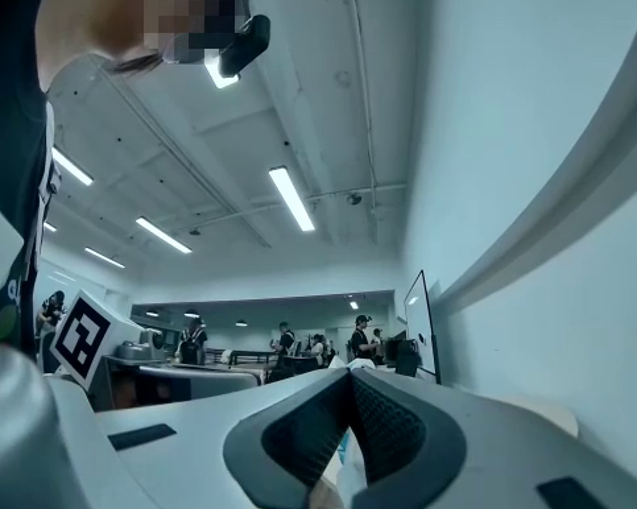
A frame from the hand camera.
**Let me know how far beyond the spot at x=214, y=197 the spot at x=354, y=231 sits along the viewing direction. (Unit: cm) Leave out the unit.**
70

**Camera-to-spot at x=302, y=281 range? (Unit: cm) Leave out the unit.**
401

**What's the camera's distance to the spot at x=379, y=201? (Unit: cm) Leave out the unit.**
280

**Compute the depth of the spot at x=398, y=112 in camera coordinates. (Unit: cm) Leave out the unit.**
167

**Determine whether the spot at x=458, y=361 is positioned farther from the camera than the spot at x=383, y=311. (Y/N)**
N

**Quick check: how far is the spot at x=379, y=201 from the spot at x=458, y=361? (Unit: cm) Leave out the unit.**
231

**how far is it the spot at x=302, y=281 to the spot at x=354, y=231
(Unit: cm) Leave out the unit.**
143

**The spot at x=398, y=112 from the spot at x=214, y=197, distance? (Unit: cm) Leave out the unit.**
292

